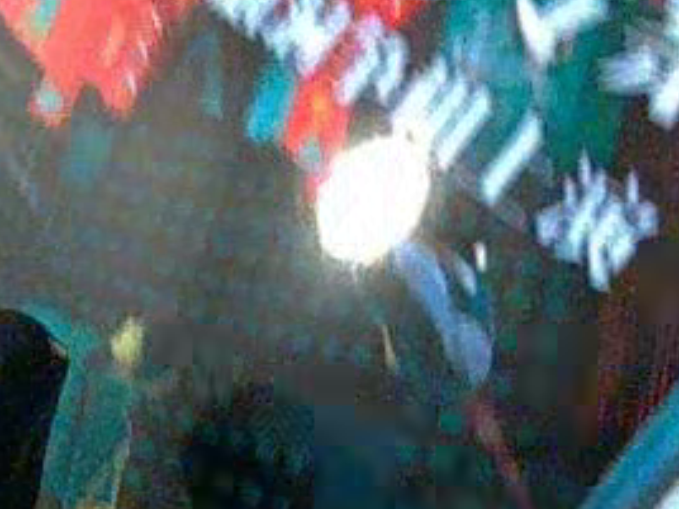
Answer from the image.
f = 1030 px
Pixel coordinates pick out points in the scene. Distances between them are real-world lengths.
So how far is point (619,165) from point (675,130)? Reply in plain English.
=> It's about 6 millimetres.
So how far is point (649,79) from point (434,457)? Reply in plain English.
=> It's about 40 millimetres.
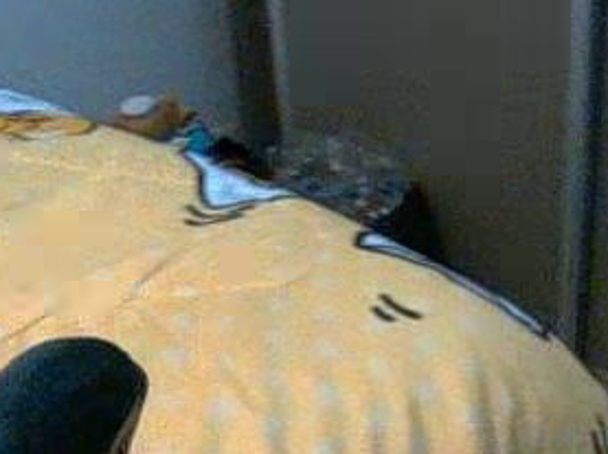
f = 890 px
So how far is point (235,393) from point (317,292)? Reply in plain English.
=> It's about 85 millimetres.
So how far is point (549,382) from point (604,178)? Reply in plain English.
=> It's about 800 millimetres.
